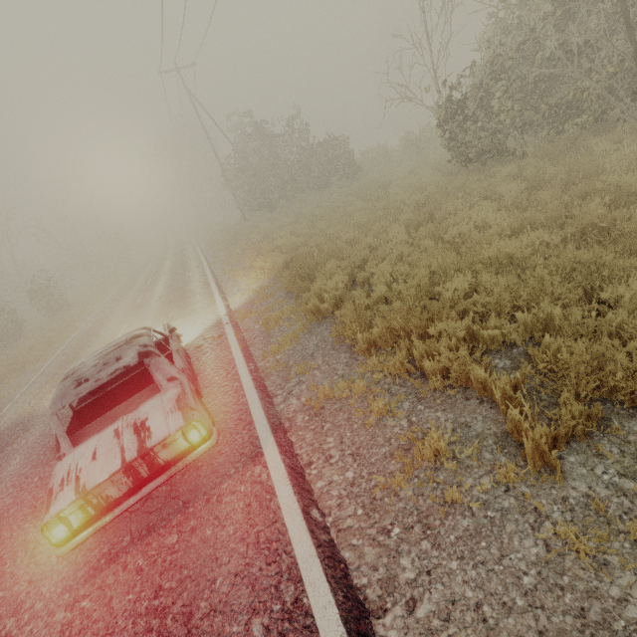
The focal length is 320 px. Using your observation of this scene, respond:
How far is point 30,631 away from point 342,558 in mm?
3051

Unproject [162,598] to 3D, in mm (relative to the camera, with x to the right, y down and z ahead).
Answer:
(-1352, 2431, 2764)

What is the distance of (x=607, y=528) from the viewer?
205cm

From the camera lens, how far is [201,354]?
7.03 meters

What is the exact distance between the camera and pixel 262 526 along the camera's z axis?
302 centimetres

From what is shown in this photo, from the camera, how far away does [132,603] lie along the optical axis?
2.82m

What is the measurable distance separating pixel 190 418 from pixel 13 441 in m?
6.74

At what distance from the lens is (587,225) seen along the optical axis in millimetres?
4762

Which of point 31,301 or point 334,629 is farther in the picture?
point 31,301

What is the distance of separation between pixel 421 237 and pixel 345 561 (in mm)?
6308

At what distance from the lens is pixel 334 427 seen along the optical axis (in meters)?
3.93

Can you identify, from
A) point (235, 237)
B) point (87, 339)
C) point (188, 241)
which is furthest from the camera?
point (188, 241)

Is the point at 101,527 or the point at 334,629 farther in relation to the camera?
the point at 101,527

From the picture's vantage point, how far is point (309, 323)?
644 centimetres

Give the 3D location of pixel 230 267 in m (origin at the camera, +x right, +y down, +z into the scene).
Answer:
(-3.86, -2.25, 13.96)

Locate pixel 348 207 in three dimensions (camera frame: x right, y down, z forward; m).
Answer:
(1.28, -4.68, 13.43)

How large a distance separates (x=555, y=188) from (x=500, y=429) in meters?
5.66

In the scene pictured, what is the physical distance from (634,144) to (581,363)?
23.7 ft

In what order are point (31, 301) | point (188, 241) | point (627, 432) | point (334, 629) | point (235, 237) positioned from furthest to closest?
point (188, 241), point (31, 301), point (235, 237), point (627, 432), point (334, 629)

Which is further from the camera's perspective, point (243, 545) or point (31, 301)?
point (31, 301)

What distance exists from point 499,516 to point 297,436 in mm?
2267

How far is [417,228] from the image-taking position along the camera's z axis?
27.5ft

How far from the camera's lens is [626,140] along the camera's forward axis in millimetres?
7617
